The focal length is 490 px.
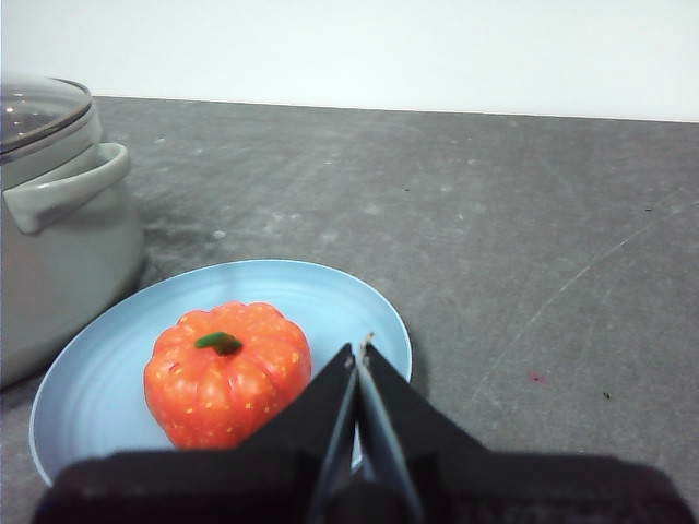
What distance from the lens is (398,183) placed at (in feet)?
1.736

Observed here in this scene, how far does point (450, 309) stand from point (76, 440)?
9.24 inches

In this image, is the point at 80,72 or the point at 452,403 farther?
the point at 80,72

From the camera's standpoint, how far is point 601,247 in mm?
403

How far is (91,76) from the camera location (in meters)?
0.904

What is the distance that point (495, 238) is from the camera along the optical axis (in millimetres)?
422

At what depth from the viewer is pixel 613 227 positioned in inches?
16.83

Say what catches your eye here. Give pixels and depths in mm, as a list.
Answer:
- plate (98, 372): 291 mm
- pumpkin (226, 374): 224 mm

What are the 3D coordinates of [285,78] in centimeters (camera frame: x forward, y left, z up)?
(79.5, 11.7, 29.4)

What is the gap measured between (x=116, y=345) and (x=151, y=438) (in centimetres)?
7.7

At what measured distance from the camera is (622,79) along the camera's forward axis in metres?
0.655

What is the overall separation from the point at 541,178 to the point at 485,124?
0.190 m

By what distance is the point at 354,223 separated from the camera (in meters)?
0.458

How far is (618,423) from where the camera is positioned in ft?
0.851

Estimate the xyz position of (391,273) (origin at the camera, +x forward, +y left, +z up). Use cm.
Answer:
(38.5, -2.6, -1.0)

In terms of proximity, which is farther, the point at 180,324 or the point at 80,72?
the point at 80,72

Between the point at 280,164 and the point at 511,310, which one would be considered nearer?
the point at 511,310

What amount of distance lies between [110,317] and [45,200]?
92mm
